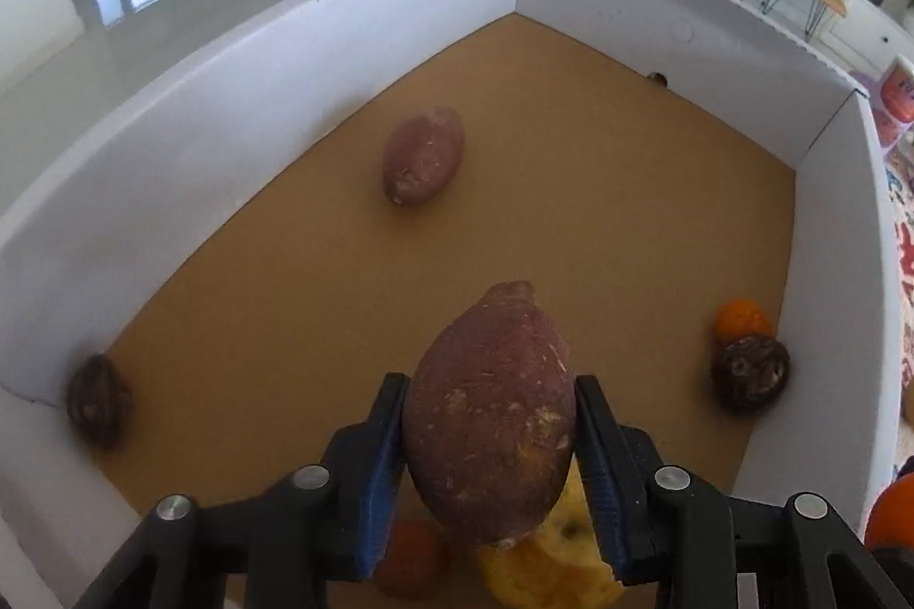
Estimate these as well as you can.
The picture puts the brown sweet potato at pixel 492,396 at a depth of 9 centimeters.
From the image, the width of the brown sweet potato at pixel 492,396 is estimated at 4 centimeters.
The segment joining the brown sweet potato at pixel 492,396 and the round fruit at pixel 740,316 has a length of 19 centimeters.
